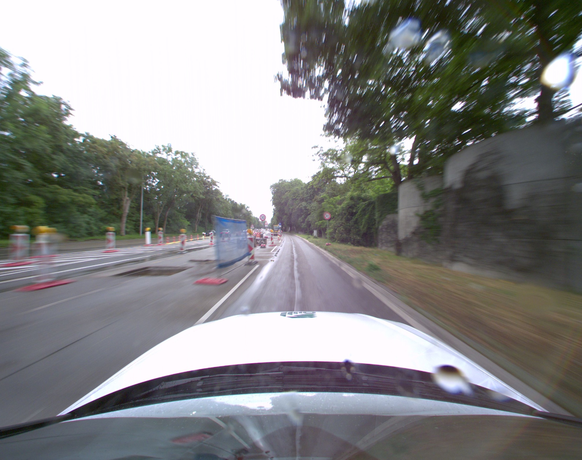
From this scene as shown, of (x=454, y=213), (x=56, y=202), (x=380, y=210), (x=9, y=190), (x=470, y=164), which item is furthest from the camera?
(x=56, y=202)

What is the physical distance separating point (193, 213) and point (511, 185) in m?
62.0

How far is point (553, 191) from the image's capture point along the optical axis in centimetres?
554

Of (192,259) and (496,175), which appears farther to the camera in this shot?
(192,259)

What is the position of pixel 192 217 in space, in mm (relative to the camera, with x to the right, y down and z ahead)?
(-28094, -3180, 59916)

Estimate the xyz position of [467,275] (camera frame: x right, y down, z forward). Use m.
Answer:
(5.09, 1.36, 6.45)

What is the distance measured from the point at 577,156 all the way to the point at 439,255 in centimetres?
600

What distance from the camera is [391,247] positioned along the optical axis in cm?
1584

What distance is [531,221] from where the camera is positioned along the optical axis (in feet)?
19.0

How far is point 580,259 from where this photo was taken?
523 cm

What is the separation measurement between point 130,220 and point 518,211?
142 feet

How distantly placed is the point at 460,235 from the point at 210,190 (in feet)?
184

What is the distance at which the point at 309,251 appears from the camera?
15.7m

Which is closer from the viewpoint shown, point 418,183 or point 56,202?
point 418,183

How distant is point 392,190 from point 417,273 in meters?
13.6

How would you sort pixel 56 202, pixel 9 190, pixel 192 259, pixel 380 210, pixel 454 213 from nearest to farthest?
pixel 454 213 → pixel 192 259 → pixel 380 210 → pixel 9 190 → pixel 56 202

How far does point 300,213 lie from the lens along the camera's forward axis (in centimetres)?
6902

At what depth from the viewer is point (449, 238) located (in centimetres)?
805

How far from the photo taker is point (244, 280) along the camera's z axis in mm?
6632

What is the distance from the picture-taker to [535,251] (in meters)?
5.72

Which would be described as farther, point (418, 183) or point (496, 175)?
point (418, 183)

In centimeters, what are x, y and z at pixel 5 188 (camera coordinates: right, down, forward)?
(-2584, -351, 1941)

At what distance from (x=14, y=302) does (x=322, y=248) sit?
47.3 feet
